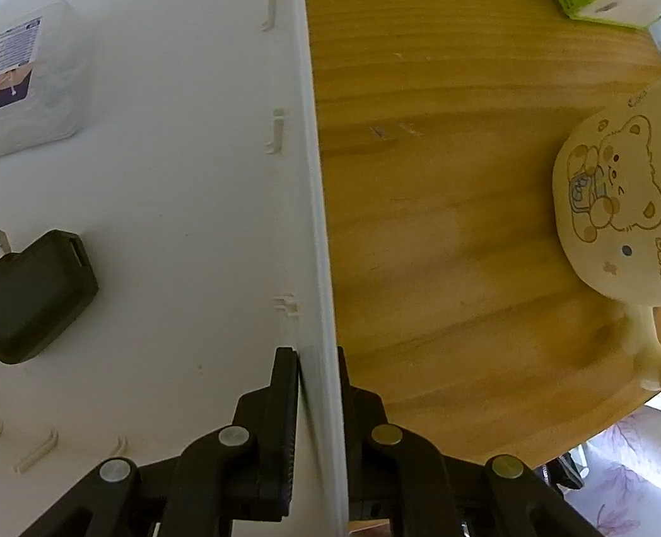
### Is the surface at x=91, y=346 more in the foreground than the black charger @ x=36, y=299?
No

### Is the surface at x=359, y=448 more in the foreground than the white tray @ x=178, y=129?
Yes

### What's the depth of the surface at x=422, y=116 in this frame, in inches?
7.1 in

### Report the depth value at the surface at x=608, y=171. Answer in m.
0.134 m

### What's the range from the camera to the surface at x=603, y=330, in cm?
19.1 cm

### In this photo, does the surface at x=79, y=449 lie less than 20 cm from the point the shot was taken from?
Yes

